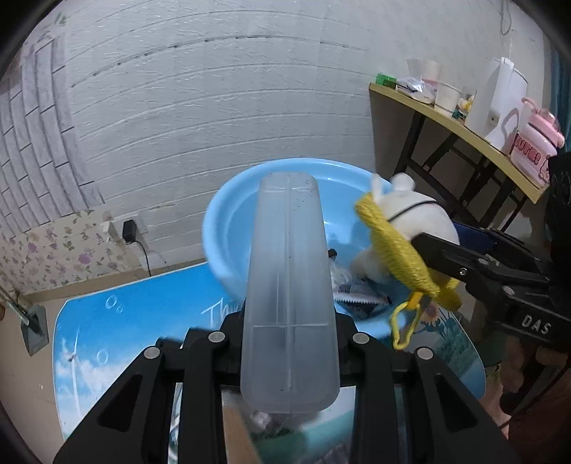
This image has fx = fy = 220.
Of the two, the wooden side table at pixel x=459, y=127 and the blue basin, the farther is the wooden side table.
